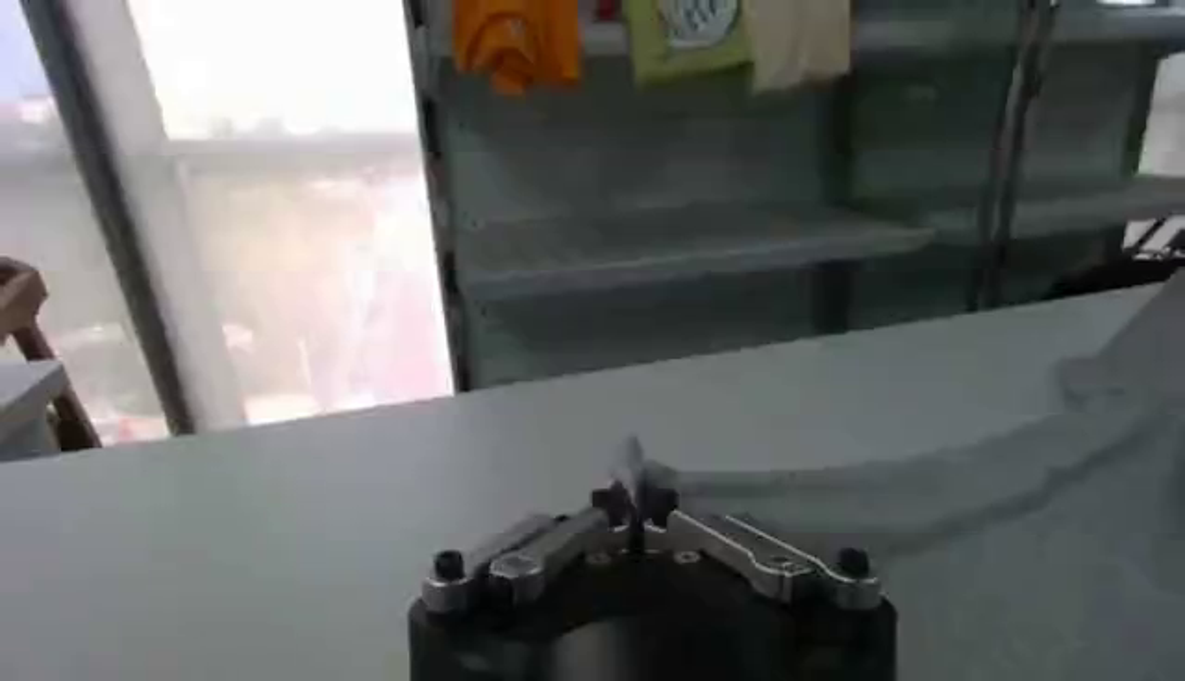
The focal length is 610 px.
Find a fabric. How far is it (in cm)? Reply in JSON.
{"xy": [515, 36], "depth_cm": 85.5}
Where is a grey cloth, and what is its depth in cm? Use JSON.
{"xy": [1022, 528], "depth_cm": 28.9}
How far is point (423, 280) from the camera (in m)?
1.54
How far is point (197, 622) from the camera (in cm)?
26.2
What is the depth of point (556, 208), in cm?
136.4
